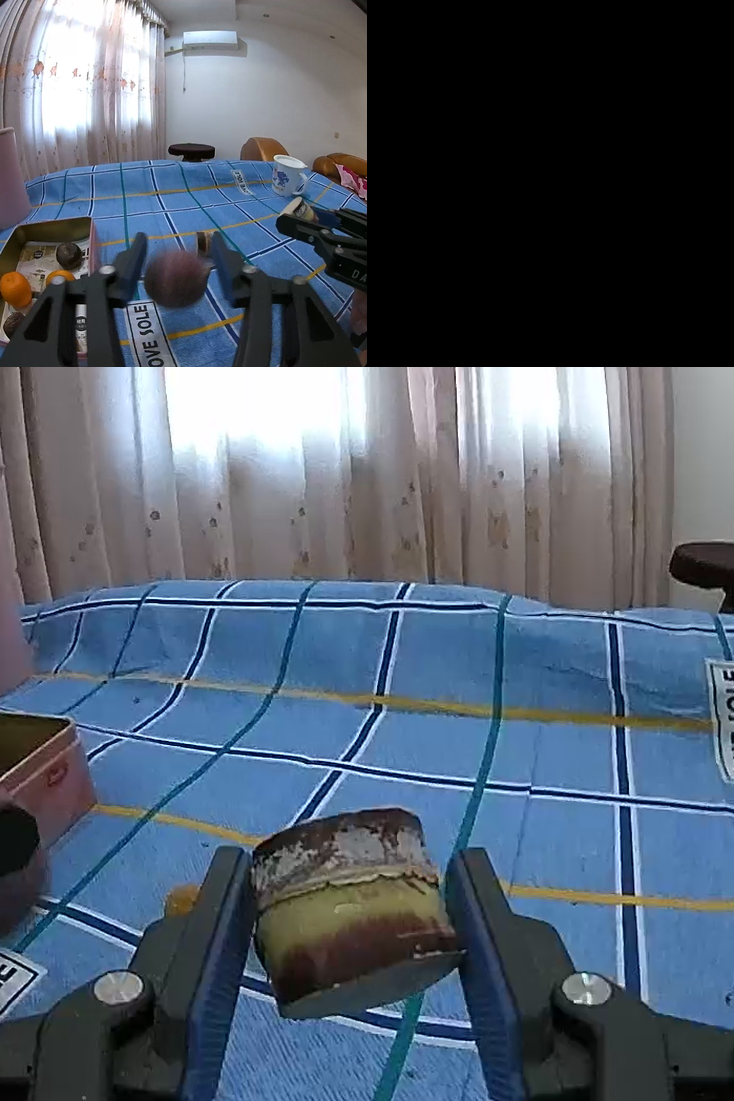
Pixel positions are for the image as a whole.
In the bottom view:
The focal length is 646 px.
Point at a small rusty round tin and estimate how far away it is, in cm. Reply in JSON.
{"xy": [355, 911], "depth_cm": 9.5}
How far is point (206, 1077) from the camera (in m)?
0.07
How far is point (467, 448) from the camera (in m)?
1.57
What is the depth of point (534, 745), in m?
0.36
